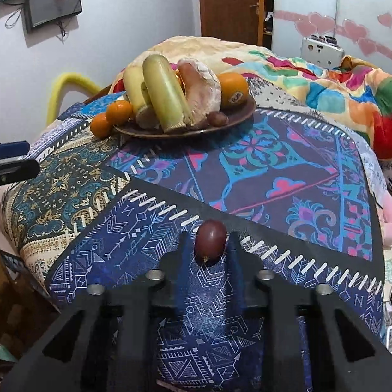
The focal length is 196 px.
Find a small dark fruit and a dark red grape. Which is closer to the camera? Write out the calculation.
Small dark fruit: pixel (217, 117), depth ≈ 18.7 cm
Dark red grape: pixel (210, 242), depth ≈ 11.2 cm
Depths: 11.2 < 18.7
Closer: dark red grape
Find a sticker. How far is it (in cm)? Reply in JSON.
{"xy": [236, 97], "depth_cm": 22.6}
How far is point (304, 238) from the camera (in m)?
0.127
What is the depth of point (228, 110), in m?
0.242
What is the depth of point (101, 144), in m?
0.222
